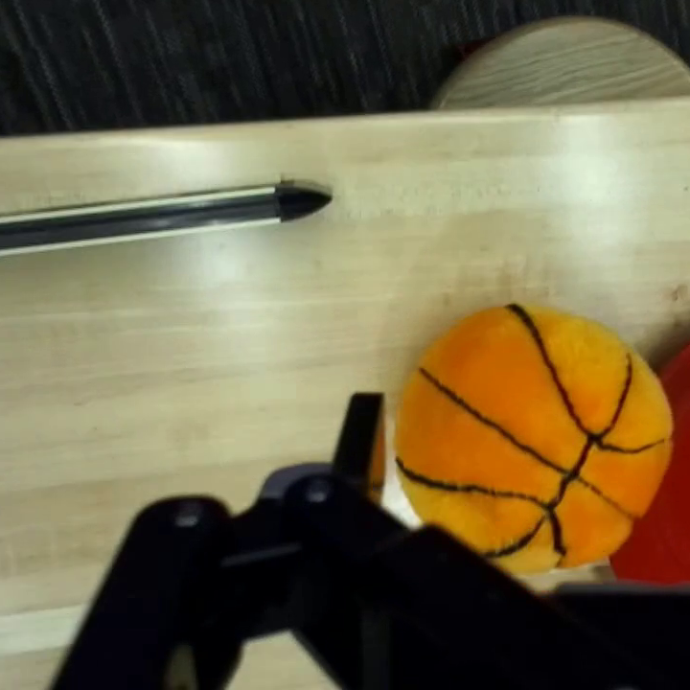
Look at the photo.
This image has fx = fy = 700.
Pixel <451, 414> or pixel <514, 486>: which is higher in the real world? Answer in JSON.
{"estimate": "pixel <514, 486>"}

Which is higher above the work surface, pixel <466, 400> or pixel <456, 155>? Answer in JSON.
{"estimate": "pixel <466, 400>"}

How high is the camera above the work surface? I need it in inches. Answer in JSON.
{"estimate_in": 14.9}

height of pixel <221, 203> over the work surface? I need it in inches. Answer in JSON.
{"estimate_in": 1.2}

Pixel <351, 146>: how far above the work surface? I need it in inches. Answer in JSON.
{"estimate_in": 0.0}

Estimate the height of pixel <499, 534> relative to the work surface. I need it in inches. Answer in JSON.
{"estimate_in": 4.2}

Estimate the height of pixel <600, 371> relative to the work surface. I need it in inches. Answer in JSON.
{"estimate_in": 3.5}

